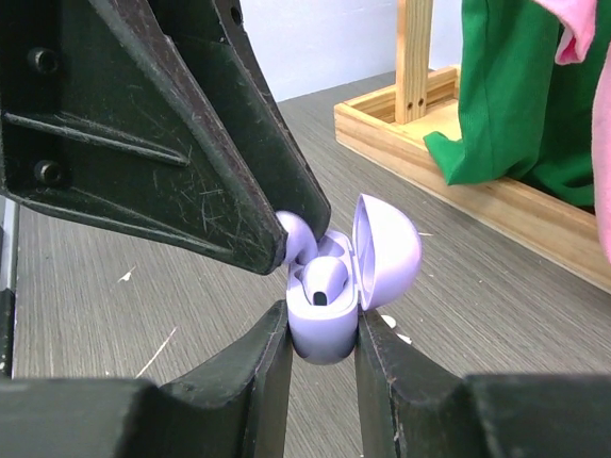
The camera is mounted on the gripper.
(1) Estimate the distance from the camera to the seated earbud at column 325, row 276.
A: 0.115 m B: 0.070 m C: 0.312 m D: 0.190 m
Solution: A
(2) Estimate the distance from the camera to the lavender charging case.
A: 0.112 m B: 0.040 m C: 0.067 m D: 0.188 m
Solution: A
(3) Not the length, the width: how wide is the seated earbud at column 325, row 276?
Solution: 0.013 m.
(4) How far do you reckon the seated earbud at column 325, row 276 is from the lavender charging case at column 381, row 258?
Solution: 0.016 m.
